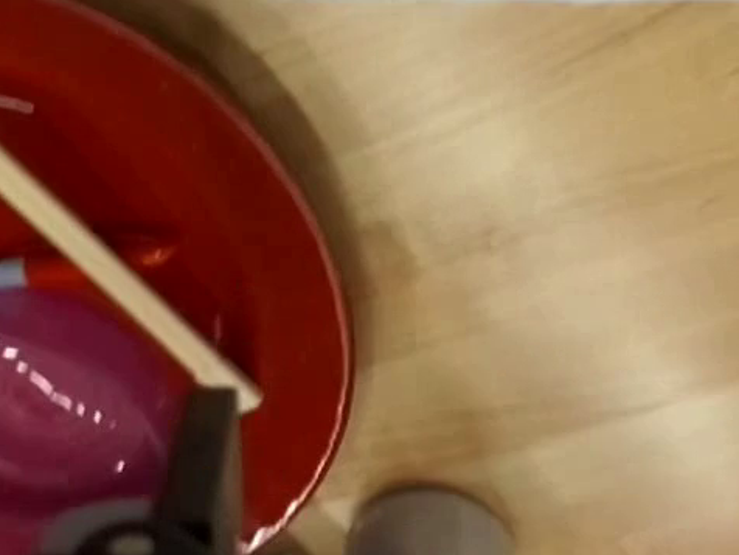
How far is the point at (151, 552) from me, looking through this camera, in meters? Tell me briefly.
The point at (151, 552) is at a depth of 0.112 meters.
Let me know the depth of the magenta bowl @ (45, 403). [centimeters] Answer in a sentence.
The magenta bowl @ (45, 403) appears at a camera distance of 41.6 centimeters.
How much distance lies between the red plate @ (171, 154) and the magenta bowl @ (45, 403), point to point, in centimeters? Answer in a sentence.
In the real scene, the red plate @ (171, 154) and the magenta bowl @ (45, 403) are separated by 11.9 centimeters, point to point.
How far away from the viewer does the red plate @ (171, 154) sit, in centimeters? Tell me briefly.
The depth of the red plate @ (171, 154) is 35.7 centimeters.
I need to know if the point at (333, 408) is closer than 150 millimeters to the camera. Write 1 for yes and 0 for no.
0
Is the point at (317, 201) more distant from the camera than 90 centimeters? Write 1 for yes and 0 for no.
0
